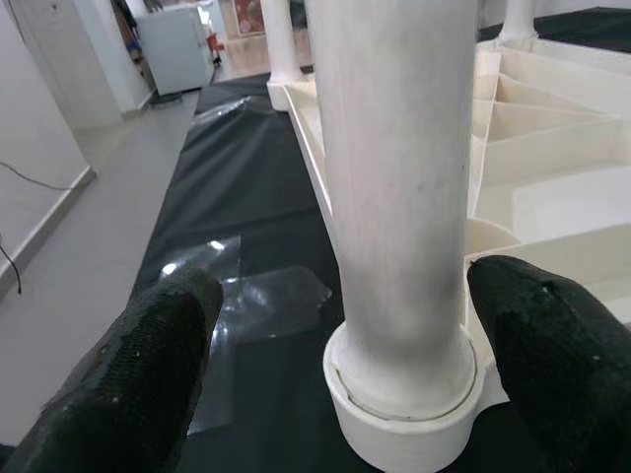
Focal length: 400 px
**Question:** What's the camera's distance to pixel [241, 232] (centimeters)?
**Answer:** 32.8

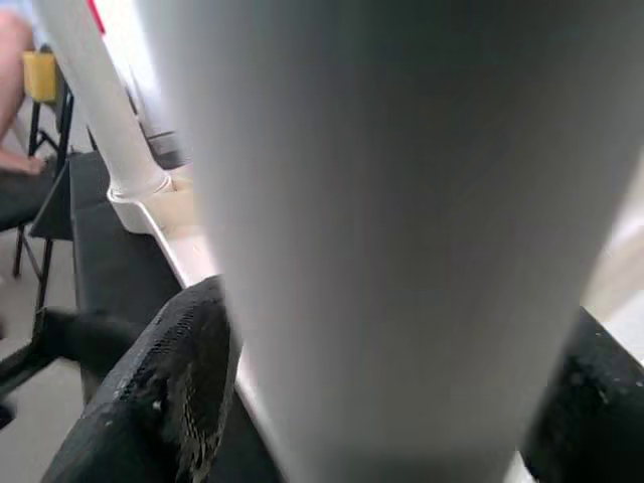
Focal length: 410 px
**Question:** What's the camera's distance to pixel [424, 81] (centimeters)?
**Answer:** 4.0

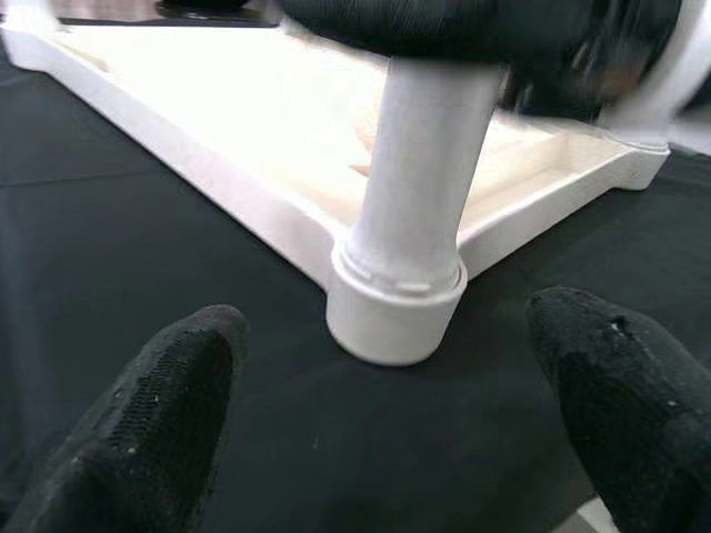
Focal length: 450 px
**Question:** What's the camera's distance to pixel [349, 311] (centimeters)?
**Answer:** 17.6

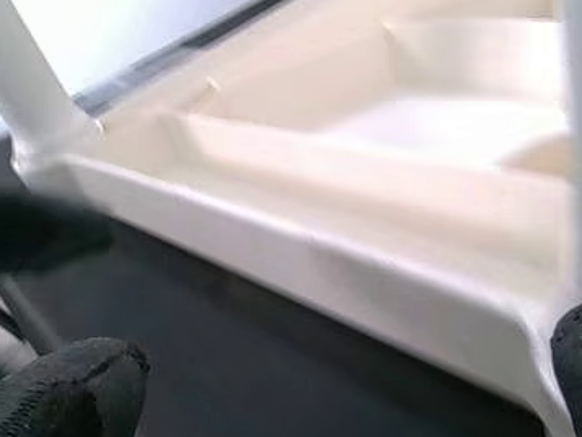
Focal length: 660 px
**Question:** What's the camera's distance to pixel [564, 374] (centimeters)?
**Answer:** 9.1

